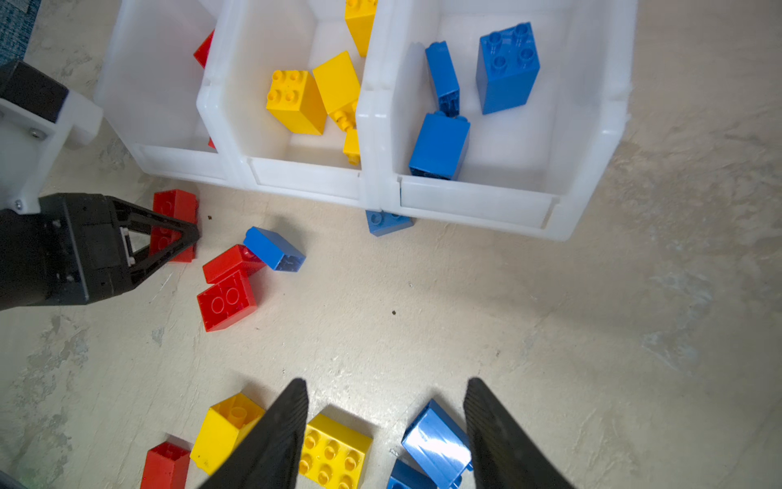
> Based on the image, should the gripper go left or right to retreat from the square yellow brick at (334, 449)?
right
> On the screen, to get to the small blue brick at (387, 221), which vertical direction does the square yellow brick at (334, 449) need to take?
up
